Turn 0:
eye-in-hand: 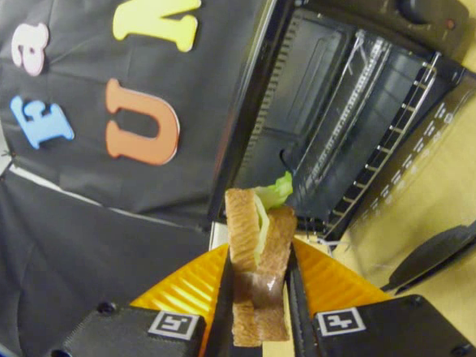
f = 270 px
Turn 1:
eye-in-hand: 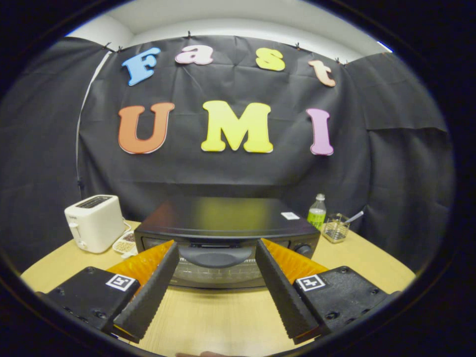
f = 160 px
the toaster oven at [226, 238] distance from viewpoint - 9.0 in
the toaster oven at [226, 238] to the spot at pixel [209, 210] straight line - 4.7 in
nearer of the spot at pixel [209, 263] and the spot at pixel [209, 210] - The spot at pixel [209, 263]
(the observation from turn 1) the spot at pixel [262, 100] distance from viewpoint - 30.3 in
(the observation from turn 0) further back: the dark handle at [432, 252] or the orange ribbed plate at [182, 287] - The dark handle
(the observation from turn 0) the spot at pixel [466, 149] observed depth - 6.5 in
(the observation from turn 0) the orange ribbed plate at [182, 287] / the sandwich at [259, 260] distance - 1.5 in
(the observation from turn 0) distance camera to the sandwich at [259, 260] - 4.7 in
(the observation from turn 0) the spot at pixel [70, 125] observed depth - 35.6 in
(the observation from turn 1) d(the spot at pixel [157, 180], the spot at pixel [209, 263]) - 23.2 in
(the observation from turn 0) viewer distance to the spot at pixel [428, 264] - 6.2 in
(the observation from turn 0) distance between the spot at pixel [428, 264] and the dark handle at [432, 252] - 0.5 in
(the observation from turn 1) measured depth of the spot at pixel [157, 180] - 26.4 in
